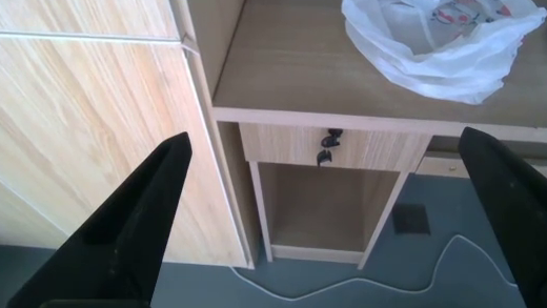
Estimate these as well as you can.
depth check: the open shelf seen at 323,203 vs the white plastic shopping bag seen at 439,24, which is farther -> The open shelf is more distant.
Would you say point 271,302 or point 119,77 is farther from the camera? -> Point 271,302.
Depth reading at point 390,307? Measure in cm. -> Estimated at 99.7 cm.
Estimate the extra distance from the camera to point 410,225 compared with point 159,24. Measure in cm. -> 75.3 cm farther.
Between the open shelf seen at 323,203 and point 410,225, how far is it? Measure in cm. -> Best guess: 32.1 cm.
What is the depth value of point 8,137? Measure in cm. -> 60.4 cm or so.
